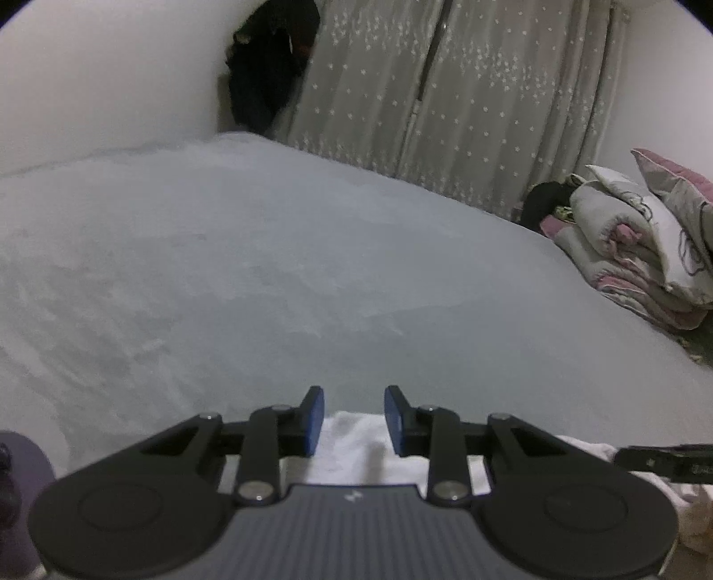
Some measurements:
Prompt: How far off is the surface at 261,381 from whoever took this picture? Roughly is fine.
Response: 199 millimeters.

Prompt: i need the depth for the surface at 81,407
Roughly is fine.
Response: 134 millimeters.

Prompt: Quick check: how far is the surface at 261,381 from the surface at 572,374? Roughly is fine.
Response: 324 millimeters.

Prompt: I need to know which of the surface at 299,567 and the surface at 354,346 is farther from the camera.
Response: The surface at 354,346.

Prompt: How far does the surface at 572,374 lie from the point of view of this shot? Roughly is fine.
Response: 312 millimeters.

Prompt: Can you tell how far the surface at 211,535 is from the camera? Roughly is fine.
Response: 43 millimeters.

Prompt: The surface at 81,407 and the surface at 211,535: distance? Roughly is fine.
Response: 159 millimeters.

